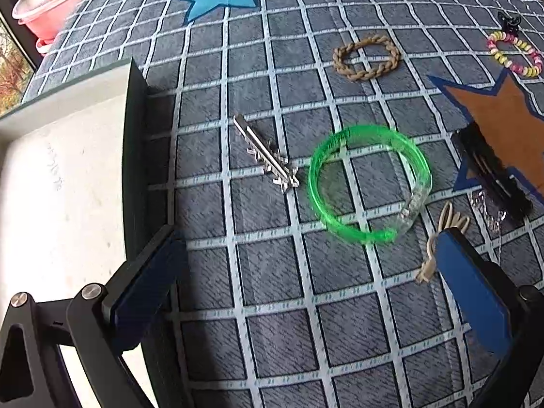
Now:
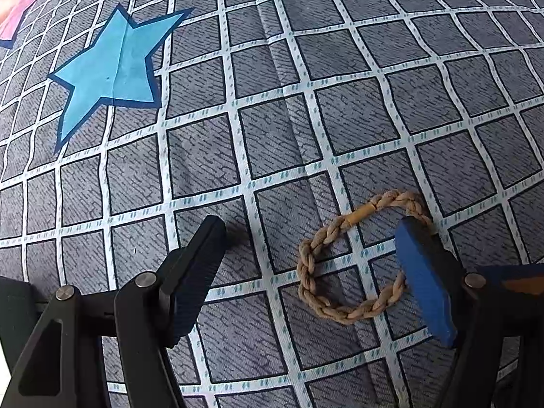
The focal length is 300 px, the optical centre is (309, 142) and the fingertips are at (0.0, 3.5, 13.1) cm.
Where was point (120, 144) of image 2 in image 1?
[237, 18]
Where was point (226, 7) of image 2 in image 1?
out of view
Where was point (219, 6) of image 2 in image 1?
out of view
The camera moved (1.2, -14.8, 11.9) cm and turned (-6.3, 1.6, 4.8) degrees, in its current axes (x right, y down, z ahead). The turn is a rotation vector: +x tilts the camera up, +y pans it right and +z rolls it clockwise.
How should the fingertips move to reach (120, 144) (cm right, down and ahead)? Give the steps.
Same point in image 1: (237, 18)
Lens distortion: too large to triangulate
Depth by eye ≈ 14.2 cm
Right of the camera ≈ -10.5 cm
Down from the camera ≈ 0.1 cm
From the fingertips = (right, down, depth) - fingertips = (-10.5, 0.1, 14.2) - (0.0, 3.5, 13.1) = (-10.5, -3.4, 1.1) cm
Between the fingers? no
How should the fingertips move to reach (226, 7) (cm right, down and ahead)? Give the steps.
Same point in image 1: out of view, so can't triangulate
Depth by eye ≈ 18.8 cm
Right of the camera ≈ -5.7 cm
Down from the camera ≈ -9.4 cm
From the fingertips = (right, down, depth) - fingertips = (-5.7, -9.4, 18.8) - (0.0, 3.5, 13.1) = (-5.7, -12.9, 5.7) cm
Between the fingers? no
